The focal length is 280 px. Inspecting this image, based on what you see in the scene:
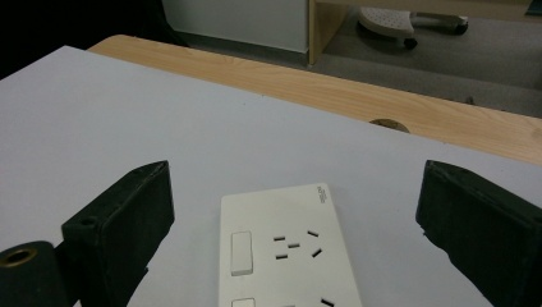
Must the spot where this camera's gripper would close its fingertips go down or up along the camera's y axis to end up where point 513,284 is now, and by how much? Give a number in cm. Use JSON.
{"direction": "down", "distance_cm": 2.4}

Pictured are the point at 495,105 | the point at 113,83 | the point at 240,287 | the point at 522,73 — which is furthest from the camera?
the point at 522,73

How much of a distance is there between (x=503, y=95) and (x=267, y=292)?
152.7 centimetres

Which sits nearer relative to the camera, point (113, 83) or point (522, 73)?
point (113, 83)

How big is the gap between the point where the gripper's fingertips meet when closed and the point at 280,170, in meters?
0.149

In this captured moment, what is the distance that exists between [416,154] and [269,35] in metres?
1.397

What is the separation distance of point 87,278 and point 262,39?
1.612m

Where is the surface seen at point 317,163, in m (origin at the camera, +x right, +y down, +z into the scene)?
(0.044, 0.009, 0.263)

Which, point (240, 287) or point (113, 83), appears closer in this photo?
point (240, 287)

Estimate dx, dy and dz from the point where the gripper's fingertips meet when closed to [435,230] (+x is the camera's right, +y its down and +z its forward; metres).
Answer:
(0.043, 0.018, -0.025)

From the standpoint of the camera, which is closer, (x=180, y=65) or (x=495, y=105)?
(x=180, y=65)

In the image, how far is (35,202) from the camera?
0.854 feet

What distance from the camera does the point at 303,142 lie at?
282 millimetres

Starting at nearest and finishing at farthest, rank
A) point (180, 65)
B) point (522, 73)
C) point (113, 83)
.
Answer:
1. point (113, 83)
2. point (180, 65)
3. point (522, 73)

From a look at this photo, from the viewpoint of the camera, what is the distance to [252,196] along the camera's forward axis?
21.6cm

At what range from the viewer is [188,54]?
0.469 m

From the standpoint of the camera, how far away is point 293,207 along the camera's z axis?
206mm

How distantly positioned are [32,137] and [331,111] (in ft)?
1.180

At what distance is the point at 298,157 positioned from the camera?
270 millimetres

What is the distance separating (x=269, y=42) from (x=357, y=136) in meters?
1.385

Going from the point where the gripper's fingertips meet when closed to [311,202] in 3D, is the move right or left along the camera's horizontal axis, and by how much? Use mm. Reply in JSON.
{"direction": "right", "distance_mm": 22}

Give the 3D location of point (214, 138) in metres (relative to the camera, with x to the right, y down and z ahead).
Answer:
(-0.060, -0.015, 0.297)

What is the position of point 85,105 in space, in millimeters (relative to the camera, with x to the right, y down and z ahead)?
(-244, -63, 362)

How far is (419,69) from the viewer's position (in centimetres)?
141.2

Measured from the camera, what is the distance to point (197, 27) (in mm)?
1680

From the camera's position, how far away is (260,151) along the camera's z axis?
279 millimetres

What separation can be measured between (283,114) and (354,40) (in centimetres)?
157.6
